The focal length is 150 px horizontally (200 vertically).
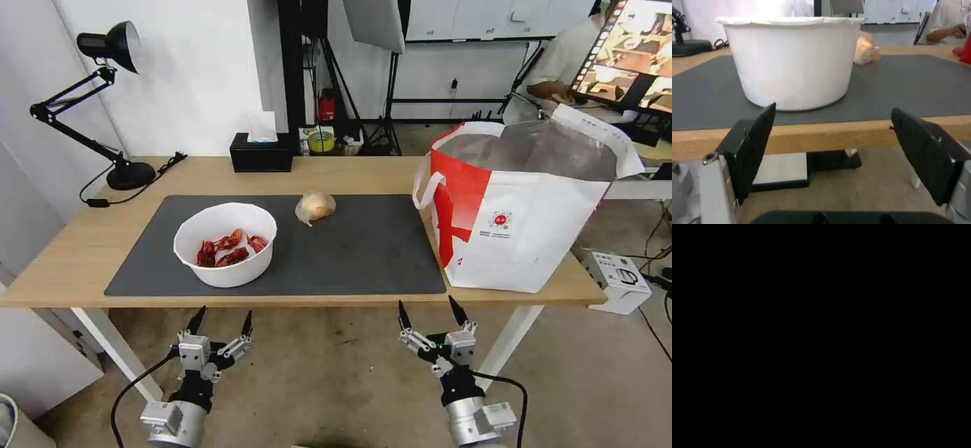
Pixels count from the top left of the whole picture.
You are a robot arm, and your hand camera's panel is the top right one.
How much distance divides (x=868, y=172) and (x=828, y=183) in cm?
34.7

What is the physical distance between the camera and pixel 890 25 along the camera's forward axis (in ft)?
9.52

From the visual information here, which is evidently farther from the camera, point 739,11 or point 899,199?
point 899,199

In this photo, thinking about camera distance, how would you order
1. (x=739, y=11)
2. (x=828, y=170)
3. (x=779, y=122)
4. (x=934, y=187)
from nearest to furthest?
1. (x=934, y=187)
2. (x=779, y=122)
3. (x=739, y=11)
4. (x=828, y=170)

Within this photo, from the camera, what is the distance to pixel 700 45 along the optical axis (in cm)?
57.2

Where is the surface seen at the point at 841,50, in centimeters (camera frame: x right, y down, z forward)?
(3.0, -6.8, 21.7)

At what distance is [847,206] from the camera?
3.345ft

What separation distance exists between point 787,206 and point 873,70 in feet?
2.92

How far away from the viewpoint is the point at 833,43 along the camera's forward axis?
0.663ft

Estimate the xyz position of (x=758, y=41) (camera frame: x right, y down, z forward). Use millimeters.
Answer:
(-76, -65, 183)

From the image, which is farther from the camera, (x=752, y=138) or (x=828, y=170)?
(x=828, y=170)

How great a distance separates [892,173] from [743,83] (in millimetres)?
1298

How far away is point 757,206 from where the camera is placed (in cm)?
99.8

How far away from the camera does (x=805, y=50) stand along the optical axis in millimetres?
190

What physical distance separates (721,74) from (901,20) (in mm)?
3169

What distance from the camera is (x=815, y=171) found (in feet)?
3.90

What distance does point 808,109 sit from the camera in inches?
9.26
